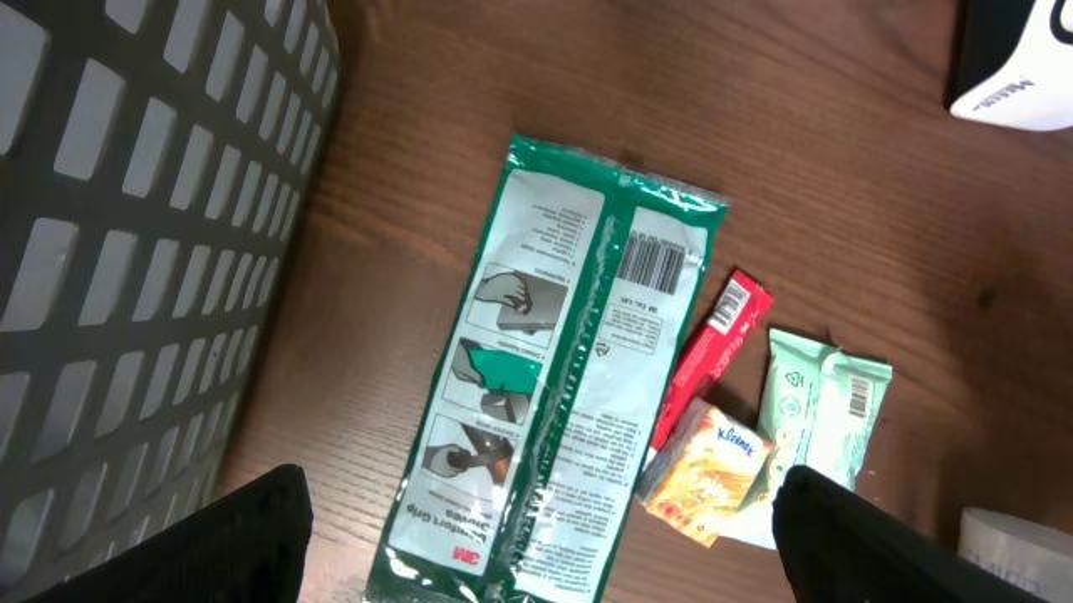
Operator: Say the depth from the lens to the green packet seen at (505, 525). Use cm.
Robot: 31.9 cm.
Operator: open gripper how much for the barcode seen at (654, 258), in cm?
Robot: 3.5 cm.
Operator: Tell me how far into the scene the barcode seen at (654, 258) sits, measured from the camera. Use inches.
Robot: 12.9 in.
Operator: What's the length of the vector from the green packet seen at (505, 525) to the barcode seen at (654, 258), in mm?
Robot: 181 mm.
